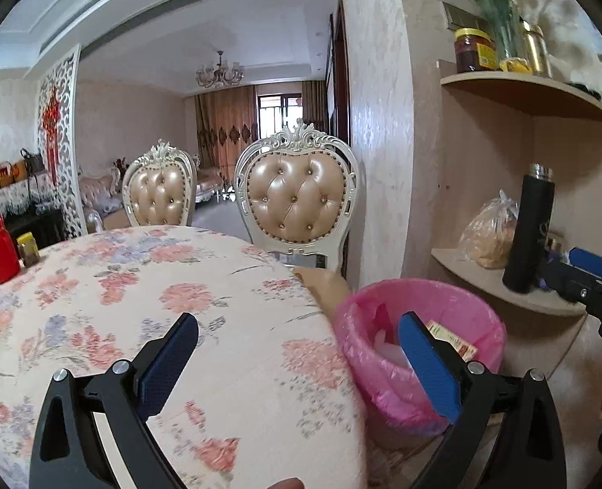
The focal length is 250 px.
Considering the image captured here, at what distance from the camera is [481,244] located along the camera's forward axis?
15.29 inches

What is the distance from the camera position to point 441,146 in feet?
1.355

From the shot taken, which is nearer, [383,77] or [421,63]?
[421,63]

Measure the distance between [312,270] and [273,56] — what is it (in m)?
4.096

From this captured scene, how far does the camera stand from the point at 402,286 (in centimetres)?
39.9

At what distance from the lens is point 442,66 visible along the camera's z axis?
1.110ft

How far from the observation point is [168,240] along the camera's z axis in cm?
66.0

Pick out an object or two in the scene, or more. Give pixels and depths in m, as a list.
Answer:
- floral table (135,303): 0.364 m

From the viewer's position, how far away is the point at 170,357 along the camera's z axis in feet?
0.257

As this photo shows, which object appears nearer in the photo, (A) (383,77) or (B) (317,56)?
(A) (383,77)

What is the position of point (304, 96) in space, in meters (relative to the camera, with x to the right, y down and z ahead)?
(0.088, -3.099, 4.544)

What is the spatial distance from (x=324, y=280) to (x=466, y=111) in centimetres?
75.0

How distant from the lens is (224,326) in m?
0.326

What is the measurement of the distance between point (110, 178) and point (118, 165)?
383 millimetres

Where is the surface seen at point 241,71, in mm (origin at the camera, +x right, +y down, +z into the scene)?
(-906, -2655, 3053)

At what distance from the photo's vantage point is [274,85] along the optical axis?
15.124ft

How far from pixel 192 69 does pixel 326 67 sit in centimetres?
235.2

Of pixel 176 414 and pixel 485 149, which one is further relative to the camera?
pixel 485 149
